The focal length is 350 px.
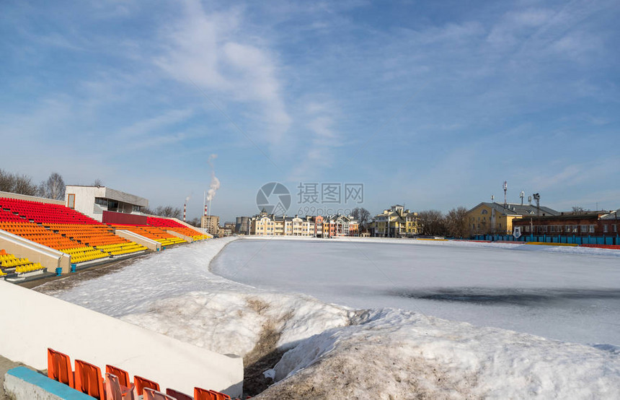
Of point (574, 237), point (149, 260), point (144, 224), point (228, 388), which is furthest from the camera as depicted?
point (574, 237)

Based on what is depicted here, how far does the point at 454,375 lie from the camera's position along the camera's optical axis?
4383mm

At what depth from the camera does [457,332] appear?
594 centimetres

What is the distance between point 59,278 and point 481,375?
15.3m

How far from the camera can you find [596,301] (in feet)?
40.1

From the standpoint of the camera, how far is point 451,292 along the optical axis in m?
13.6

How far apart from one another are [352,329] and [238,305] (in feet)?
13.0

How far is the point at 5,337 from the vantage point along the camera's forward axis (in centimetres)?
464

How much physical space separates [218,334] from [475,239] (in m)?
80.9

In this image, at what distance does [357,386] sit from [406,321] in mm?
3292

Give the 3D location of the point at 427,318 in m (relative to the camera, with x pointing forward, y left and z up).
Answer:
(7.50, -2.48, -2.50)

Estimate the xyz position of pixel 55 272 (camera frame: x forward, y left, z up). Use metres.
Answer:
(14.61, 10.49, -2.99)

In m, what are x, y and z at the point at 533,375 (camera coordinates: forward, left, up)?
(4.30, -2.71, -2.12)

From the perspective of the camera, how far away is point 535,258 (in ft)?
113

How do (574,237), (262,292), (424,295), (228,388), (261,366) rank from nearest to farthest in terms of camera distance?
(228,388) < (261,366) < (262,292) < (424,295) < (574,237)

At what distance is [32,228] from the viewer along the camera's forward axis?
19.5 metres

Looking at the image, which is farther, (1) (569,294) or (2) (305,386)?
(1) (569,294)

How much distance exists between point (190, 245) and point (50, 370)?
32614 millimetres

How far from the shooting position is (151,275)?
15031mm

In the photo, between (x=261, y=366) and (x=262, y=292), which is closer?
(x=261, y=366)

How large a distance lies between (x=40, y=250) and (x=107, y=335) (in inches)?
519

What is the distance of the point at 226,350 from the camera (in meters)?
7.23

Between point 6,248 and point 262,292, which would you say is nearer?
point 262,292
